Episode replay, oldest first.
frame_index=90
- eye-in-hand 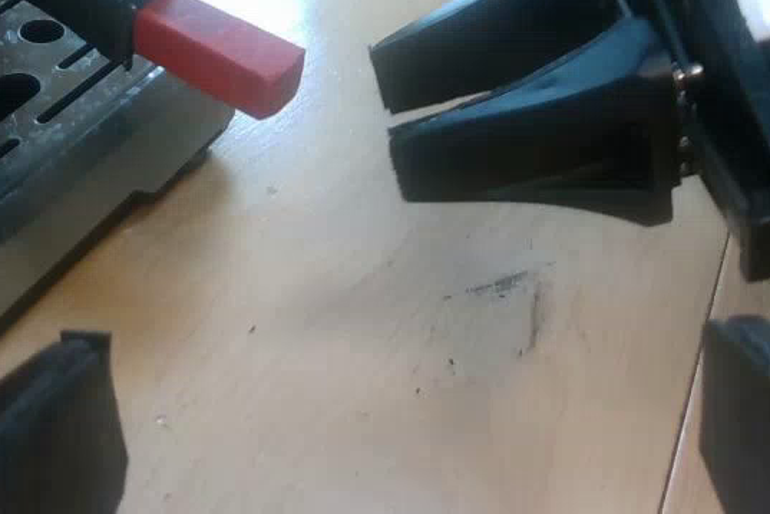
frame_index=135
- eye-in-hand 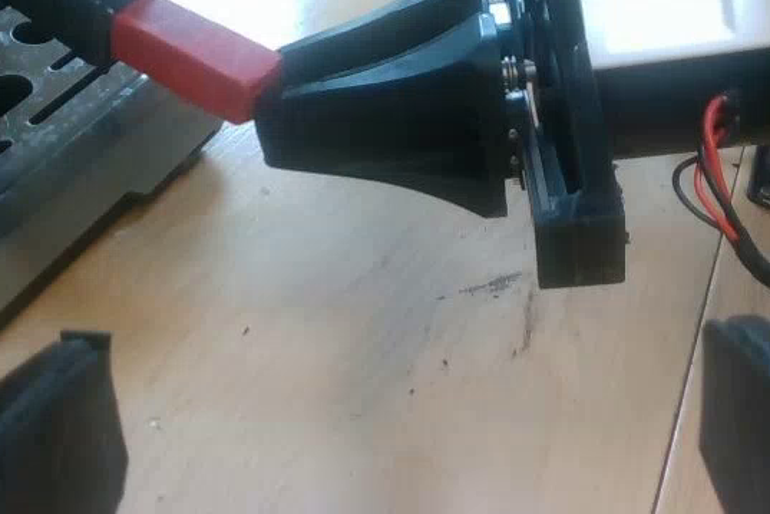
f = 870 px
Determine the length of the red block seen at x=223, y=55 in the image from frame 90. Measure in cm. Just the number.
5.1

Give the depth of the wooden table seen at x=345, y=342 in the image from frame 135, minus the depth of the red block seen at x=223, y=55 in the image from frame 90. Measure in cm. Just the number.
12.3

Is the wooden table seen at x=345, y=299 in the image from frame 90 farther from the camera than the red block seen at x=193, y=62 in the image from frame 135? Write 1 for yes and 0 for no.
1

